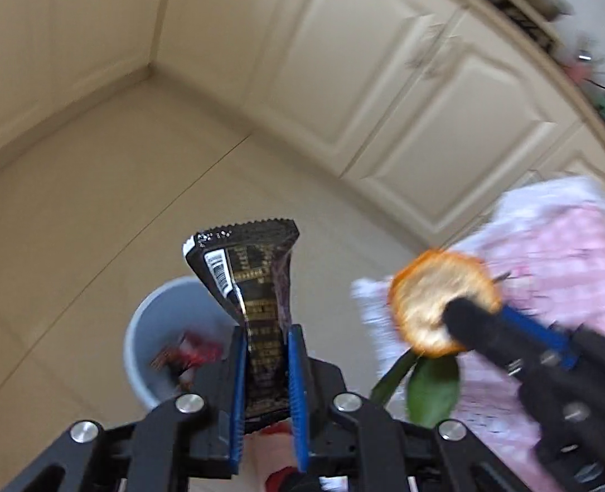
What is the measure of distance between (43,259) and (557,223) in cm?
95.3

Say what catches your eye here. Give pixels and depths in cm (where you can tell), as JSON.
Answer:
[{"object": "bench", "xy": [596, 279]}, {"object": "grey plastic bin", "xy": [161, 324], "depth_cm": 56.6}, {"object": "black snack wrapper", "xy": [248, 279], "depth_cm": 12.4}]

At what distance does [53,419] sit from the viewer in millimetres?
488

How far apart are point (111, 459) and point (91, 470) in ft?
0.036

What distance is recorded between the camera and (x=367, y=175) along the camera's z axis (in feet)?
3.441

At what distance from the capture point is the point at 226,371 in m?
0.093

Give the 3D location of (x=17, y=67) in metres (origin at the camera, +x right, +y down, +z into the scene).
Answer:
(-0.676, -0.446, 0.532)

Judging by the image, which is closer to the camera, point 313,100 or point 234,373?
point 234,373

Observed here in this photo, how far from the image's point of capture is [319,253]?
3.285 feet

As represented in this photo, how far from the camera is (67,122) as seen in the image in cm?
86.1

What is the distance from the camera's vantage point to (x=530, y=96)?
2.163ft

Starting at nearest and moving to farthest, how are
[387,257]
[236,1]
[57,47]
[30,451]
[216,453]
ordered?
[216,453] → [30,451] → [57,47] → [236,1] → [387,257]

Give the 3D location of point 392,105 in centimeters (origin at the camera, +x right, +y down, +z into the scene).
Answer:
(25.2, -37.8, 86.0)

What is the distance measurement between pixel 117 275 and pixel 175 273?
0.142 meters

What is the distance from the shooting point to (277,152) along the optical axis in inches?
45.49

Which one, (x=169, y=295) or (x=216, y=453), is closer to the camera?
(x=216, y=453)

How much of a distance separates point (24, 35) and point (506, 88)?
3.838ft

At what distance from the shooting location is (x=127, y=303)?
69.1cm
